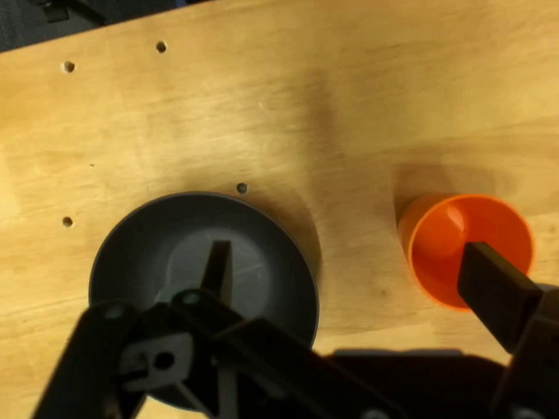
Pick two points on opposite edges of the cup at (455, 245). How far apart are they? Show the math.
Physical size ≈ 8.5 cm
Edges: (412, 270), (516, 211)
Size in pixels = √((516 − 412)² + (270 − 211)²) = 120 px
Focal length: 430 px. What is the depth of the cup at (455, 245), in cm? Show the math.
Distance = focal length × physical size / size in pixels = 430 × 8.5 / 120 = 30.5 cm
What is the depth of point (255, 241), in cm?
36.4
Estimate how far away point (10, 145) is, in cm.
37.8
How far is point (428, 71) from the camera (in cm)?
33.8
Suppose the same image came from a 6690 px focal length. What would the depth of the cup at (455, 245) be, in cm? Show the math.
Distance = focal length × physical size / size in pixels = 6690 × 8.5 / 120 = 473.9 cm
